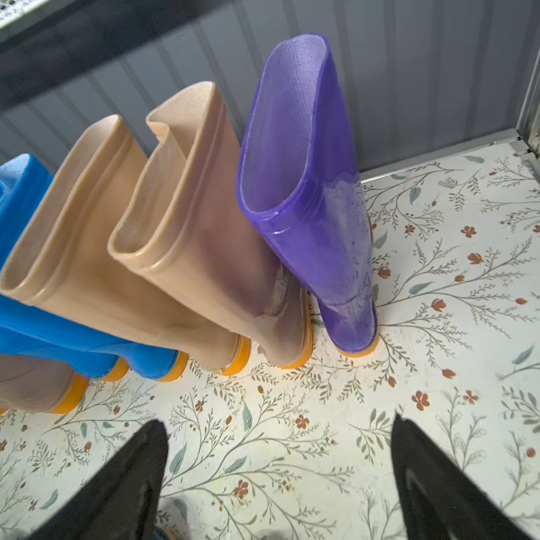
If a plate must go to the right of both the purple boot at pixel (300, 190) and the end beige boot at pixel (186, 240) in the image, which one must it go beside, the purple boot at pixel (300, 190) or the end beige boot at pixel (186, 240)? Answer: The purple boot.
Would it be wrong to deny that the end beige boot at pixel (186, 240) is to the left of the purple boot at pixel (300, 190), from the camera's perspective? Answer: Yes.
